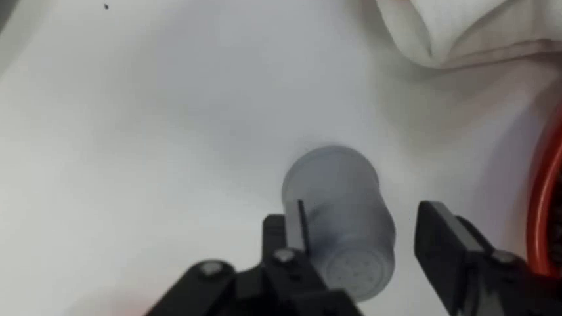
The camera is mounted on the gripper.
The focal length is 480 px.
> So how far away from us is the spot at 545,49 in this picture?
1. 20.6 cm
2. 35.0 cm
1.
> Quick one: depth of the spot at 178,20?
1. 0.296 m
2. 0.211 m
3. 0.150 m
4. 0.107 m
2.
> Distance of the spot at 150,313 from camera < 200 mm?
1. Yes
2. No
1.
